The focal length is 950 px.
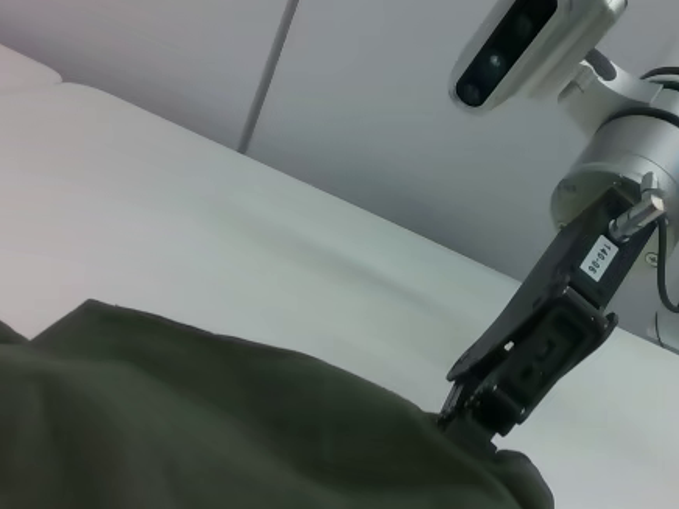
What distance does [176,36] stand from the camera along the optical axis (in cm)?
82.7

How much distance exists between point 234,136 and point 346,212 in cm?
14.3

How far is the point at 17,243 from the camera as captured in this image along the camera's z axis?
50.5 cm

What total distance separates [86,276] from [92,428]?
155 millimetres

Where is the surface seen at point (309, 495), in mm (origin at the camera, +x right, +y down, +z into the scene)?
(-12, 93, 366)

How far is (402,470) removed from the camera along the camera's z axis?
0.388 meters

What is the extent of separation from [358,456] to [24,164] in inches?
13.05

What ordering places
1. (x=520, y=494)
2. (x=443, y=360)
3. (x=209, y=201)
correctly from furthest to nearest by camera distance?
(x=209, y=201), (x=443, y=360), (x=520, y=494)

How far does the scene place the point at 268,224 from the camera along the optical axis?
668 mm

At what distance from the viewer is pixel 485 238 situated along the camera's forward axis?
80.8 centimetres

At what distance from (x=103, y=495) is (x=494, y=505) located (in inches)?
5.97

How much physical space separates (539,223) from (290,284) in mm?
292

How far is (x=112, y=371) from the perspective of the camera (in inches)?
15.55

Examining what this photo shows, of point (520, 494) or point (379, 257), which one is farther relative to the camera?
point (379, 257)

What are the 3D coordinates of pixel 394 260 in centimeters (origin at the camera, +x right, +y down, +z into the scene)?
(4.1, 0.5, 69.5)

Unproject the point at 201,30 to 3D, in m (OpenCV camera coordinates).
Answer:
(-0.117, -0.192, 0.820)

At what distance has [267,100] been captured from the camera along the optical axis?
82.2 cm

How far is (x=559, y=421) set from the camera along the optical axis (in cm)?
54.5

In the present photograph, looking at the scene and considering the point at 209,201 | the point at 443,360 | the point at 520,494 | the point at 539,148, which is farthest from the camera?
the point at 539,148

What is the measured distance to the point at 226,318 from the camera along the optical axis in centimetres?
51.3

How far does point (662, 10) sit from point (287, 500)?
533mm

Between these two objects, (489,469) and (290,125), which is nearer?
(489,469)

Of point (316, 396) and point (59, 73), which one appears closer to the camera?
point (316, 396)
